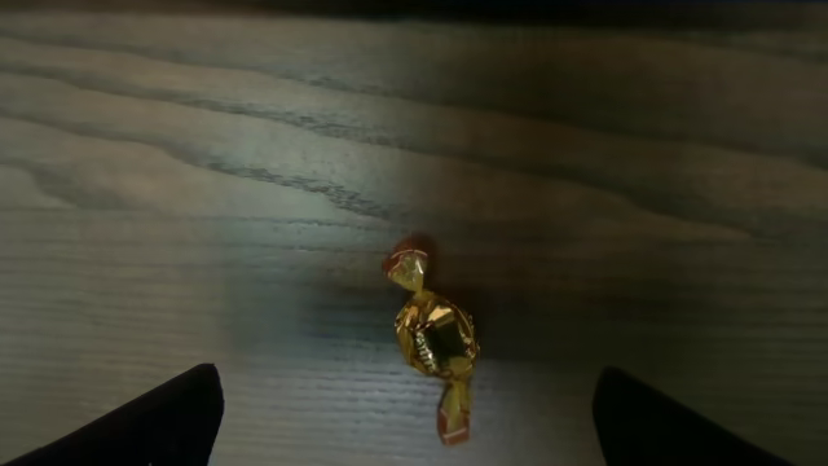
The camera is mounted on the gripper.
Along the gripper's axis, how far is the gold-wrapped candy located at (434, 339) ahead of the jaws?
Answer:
0.7 inches
